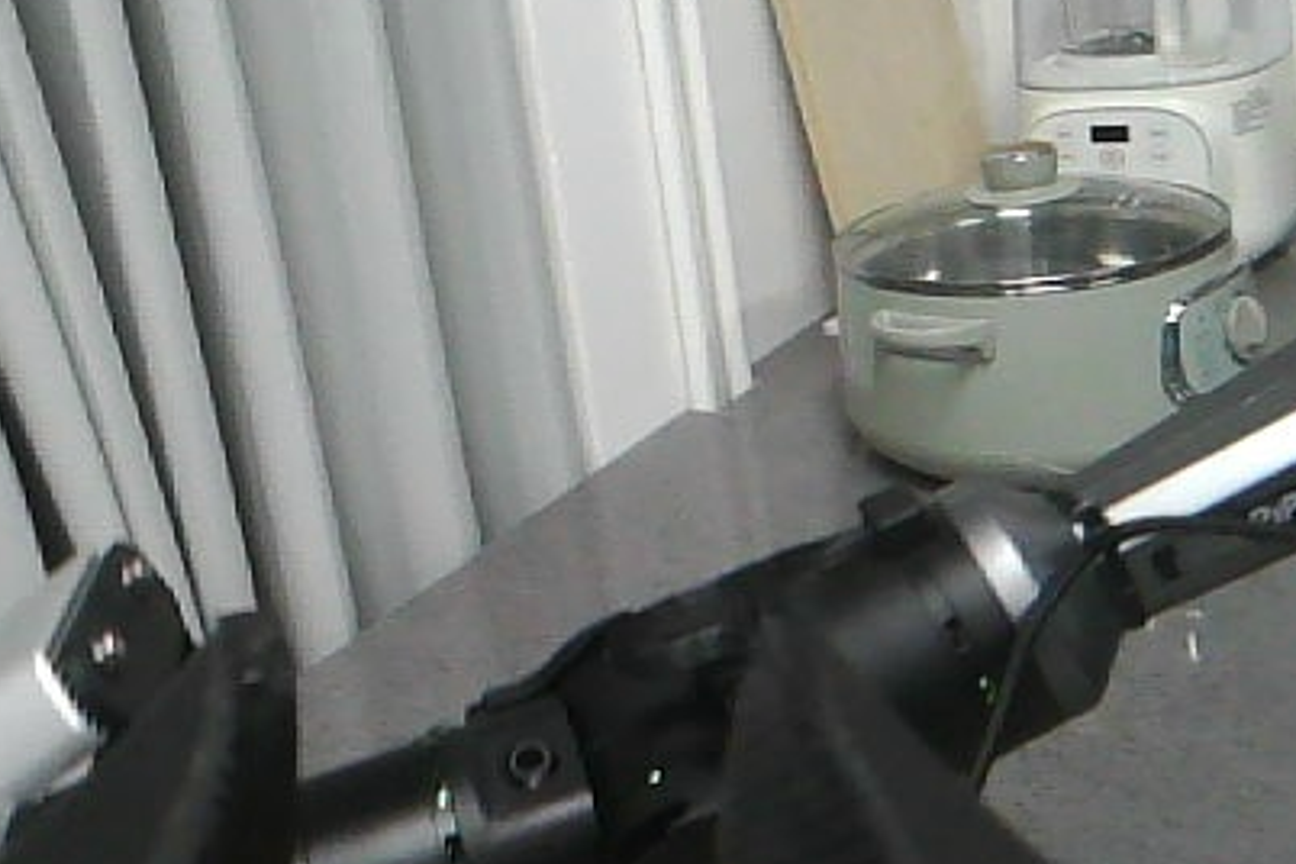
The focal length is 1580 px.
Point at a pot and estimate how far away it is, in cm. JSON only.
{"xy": [1026, 314], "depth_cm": 91.0}
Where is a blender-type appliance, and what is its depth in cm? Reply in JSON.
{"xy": [1155, 72], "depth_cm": 124.8}
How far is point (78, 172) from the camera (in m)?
0.811
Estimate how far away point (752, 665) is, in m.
0.110
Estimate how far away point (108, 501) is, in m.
0.806
